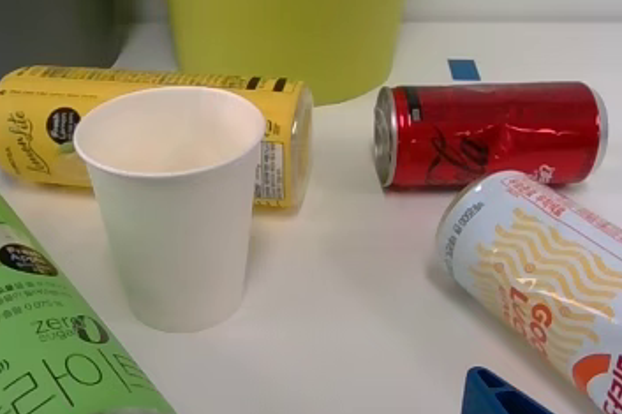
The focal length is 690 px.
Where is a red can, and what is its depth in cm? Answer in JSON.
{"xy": [492, 133], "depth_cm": 33.5}
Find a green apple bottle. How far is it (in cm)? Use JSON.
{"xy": [13, 369], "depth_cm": 18.6}
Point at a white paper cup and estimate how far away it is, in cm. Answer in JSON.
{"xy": [170, 201], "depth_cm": 23.8}
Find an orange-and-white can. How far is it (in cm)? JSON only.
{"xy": [559, 286], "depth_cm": 23.5}
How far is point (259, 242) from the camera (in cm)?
33.4
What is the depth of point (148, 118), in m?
0.29
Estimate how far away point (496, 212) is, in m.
0.26
